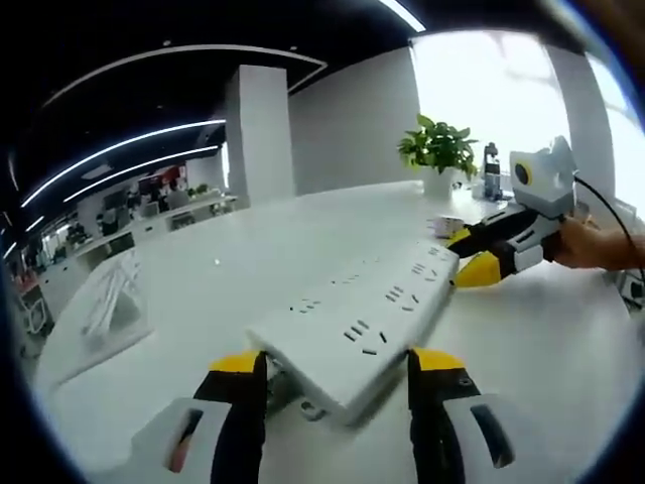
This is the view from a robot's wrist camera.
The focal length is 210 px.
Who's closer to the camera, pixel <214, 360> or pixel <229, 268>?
pixel <214, 360>

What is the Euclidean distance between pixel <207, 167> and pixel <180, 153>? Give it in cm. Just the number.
80.4

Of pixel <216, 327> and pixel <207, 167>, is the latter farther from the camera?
yes

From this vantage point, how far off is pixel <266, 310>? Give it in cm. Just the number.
19.3

